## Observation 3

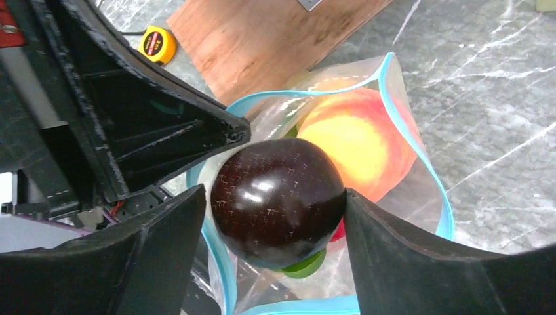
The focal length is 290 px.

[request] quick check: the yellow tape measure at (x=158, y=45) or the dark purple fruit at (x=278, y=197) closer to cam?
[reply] the dark purple fruit
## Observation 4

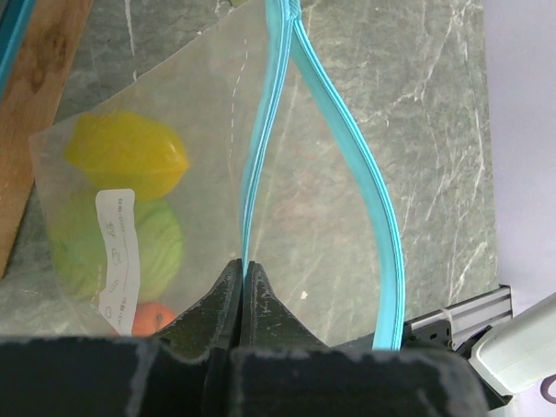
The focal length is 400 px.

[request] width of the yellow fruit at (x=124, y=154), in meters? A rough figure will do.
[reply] approximately 0.07m
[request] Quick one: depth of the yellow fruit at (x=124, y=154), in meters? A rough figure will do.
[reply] approximately 0.36m
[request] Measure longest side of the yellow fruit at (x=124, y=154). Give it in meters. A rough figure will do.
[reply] approximately 0.10m
